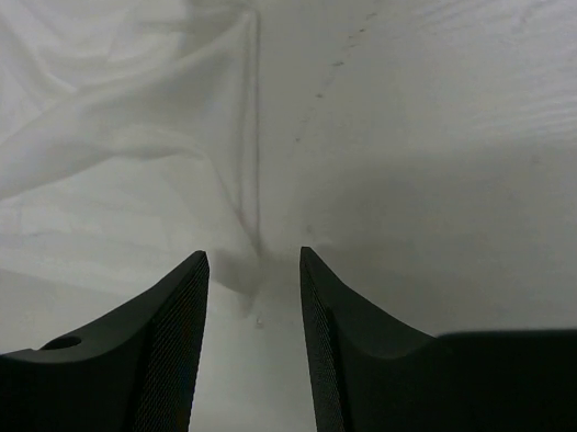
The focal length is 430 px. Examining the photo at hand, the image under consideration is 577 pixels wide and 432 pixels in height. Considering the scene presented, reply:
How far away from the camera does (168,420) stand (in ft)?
0.291

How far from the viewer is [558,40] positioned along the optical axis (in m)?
0.113

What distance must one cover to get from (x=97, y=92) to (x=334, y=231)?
0.421 ft

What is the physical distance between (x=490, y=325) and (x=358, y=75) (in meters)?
0.090

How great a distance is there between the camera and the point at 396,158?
140 millimetres

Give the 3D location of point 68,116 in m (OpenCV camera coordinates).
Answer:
(-0.109, -0.049, 0.207)

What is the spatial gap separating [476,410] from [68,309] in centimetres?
26.3

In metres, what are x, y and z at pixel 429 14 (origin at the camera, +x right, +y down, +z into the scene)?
(0.041, -0.059, 0.125)

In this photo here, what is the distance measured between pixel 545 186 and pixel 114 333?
0.117 meters

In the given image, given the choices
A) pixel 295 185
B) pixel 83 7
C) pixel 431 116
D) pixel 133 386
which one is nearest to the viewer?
pixel 133 386

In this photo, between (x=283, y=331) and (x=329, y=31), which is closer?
(x=329, y=31)

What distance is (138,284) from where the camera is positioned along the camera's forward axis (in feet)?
0.700

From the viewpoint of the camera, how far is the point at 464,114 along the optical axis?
12.8 cm

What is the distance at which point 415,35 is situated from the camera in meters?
0.128

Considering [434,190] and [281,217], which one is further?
[281,217]

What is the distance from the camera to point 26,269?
10.18 inches

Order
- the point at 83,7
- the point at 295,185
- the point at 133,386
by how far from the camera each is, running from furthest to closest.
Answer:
the point at 83,7, the point at 295,185, the point at 133,386

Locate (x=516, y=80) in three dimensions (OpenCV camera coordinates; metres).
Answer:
(0.063, -0.037, 0.120)

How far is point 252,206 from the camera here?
17.0 centimetres

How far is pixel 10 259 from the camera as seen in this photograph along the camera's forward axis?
26.5 centimetres

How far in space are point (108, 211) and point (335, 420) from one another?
173mm

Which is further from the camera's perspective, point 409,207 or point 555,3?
point 409,207

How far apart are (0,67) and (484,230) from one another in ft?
0.815
